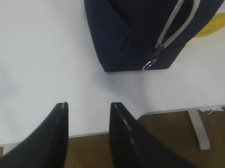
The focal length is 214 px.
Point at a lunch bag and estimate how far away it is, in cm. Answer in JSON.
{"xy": [146, 12], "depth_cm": 29.9}
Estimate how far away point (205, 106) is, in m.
0.417
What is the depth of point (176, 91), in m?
0.420
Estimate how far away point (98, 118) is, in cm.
37.2
